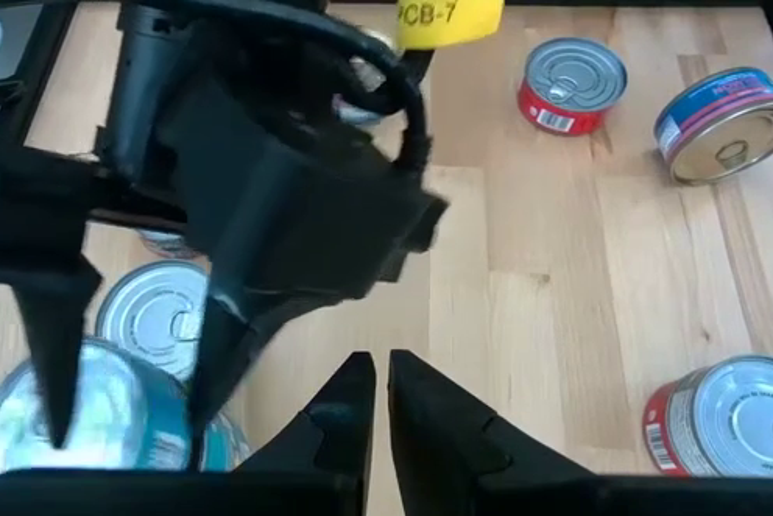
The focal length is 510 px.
true width of the silver lid seen at column 574, row 70	84 mm
lens-to-silver lid seen at column 574, row 70 distance	437 mm
the silver lid seen at column 574, row 70 to the multicoloured can seen at column 128, row 435 straight line	449 mm
